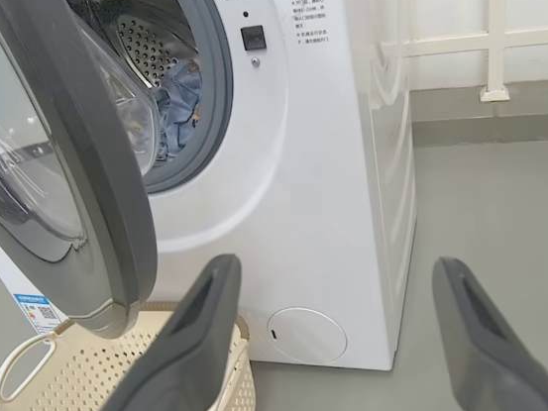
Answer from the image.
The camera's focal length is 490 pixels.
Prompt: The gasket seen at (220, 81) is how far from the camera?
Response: ~48.7 cm

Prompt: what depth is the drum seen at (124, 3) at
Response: ~80.9 cm

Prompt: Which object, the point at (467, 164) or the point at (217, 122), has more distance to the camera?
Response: the point at (467, 164)

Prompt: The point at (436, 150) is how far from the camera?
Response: ~121.0 cm

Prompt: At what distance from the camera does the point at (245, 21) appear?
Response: ~44.9 cm

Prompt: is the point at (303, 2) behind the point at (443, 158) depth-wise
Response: no

